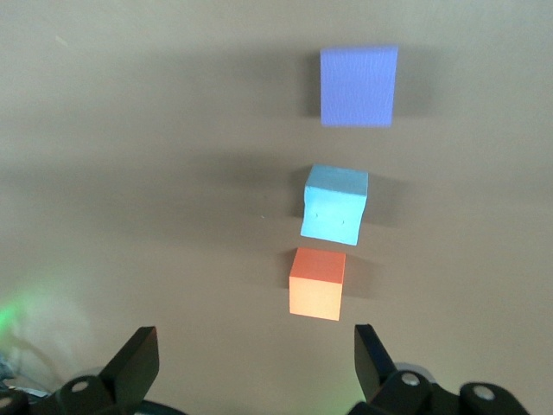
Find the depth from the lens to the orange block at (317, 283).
I'd estimate 39.0 cm.

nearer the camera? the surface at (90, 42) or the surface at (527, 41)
The nearer one is the surface at (527, 41).

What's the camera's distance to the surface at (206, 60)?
35.3 cm, roughly.

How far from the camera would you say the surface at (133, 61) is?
37.4 cm, roughly.

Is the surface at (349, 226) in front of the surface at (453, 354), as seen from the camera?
Yes.

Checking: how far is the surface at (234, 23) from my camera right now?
It's roughly 32.9 cm from the lens.

